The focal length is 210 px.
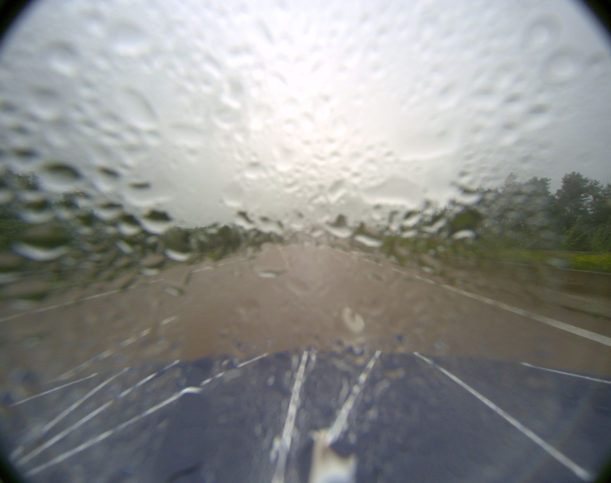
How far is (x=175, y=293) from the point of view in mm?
7472

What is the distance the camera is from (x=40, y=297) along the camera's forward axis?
7.59 m

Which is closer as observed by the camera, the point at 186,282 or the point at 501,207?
the point at 186,282

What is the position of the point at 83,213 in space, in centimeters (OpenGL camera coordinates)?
(-8129, 1113, -7803)

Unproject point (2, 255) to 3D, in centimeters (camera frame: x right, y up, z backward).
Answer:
(-3738, -137, -2637)

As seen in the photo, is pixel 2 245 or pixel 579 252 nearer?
pixel 579 252

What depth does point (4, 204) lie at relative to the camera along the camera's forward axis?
170 ft

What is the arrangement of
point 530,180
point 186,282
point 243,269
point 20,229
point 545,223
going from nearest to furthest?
point 186,282, point 243,269, point 20,229, point 545,223, point 530,180

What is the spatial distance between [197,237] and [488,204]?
312ft

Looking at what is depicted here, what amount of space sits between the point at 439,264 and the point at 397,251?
16.7 feet

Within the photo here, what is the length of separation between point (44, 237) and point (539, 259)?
50.9 m

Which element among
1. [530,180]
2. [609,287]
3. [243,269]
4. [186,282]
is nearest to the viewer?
[609,287]

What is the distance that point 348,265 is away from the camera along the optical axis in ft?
45.7

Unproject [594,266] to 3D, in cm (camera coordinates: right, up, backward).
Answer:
(597, -47, -446)

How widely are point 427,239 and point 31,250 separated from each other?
4845cm

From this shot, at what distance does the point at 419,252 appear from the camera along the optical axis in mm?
11486

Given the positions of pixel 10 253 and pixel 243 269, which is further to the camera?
pixel 10 253

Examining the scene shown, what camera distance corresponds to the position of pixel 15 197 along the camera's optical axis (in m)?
53.7

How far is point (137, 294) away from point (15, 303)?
11.7ft

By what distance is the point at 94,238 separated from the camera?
133 ft

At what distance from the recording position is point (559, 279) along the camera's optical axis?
4.67 meters

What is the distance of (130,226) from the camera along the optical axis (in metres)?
51.8

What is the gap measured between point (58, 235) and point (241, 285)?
4558 centimetres
